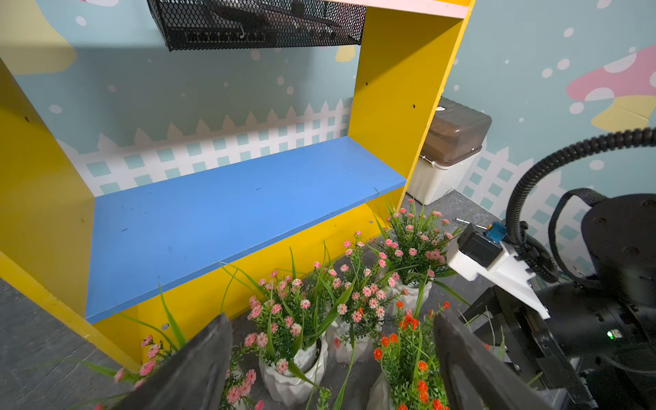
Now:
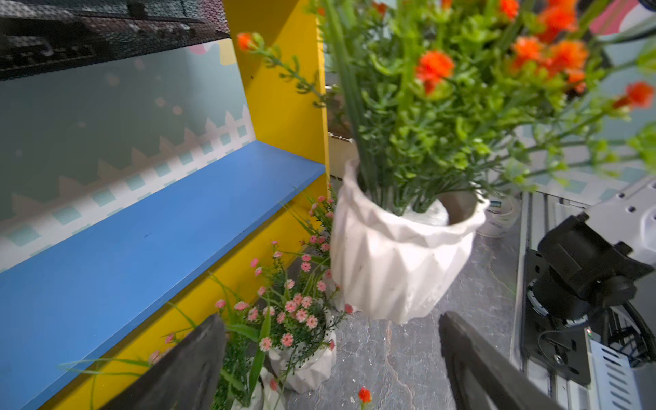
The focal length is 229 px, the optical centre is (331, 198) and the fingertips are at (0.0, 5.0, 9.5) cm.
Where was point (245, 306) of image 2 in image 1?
[334, 274]
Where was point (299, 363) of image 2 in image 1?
[355, 336]
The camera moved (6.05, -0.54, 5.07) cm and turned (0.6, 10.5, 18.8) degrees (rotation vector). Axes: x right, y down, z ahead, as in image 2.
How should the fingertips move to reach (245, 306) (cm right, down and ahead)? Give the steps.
Same point in image 1: (334, 274)
Lens distortion: small
Without the rotation = (334, 274) rotated by (-0.6, -10.5, -18.8) degrees = (318, 279)
Parallax in x = 318 - 245 = 73 px
Pixels from centre = 318 - 331 = -13 px
Depth = (focal length * move right - pixels from centre * move ahead) / parallax = (229 * 6.05 - (-13) * 5.07) / 73 = (1385.45 - (-65.91)) / 73 = 1451.36 / 73 = 19.9 cm
Right of the camera ≈ -7.5 cm
Down from the camera ≈ 8.9 cm
From the fingertips = (right, down, depth) - fingertips = (-7.5, 8.9, 19.9) - (0.0, 5.0, 9.5) = (-7.5, 3.9, 10.4) cm
Would closing now pinch that exact spot? no
